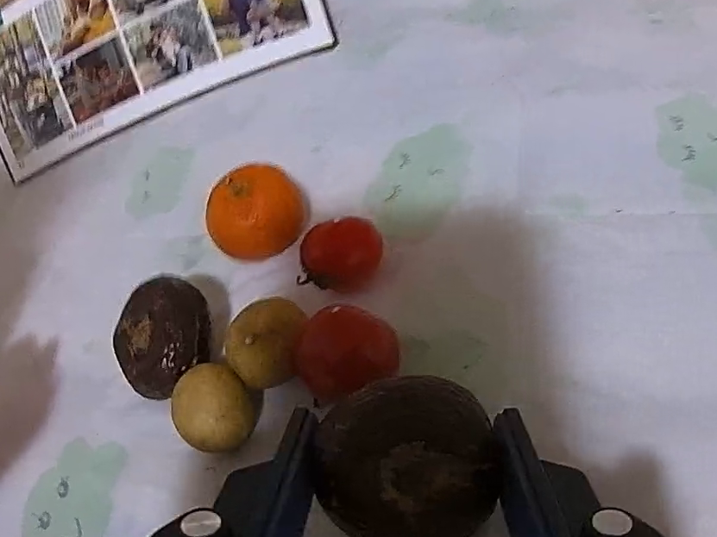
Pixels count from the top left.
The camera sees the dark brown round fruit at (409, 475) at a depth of 0.10 meters.
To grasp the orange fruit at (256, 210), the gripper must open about 0.04 meters.
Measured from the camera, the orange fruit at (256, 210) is 0.19 meters away.
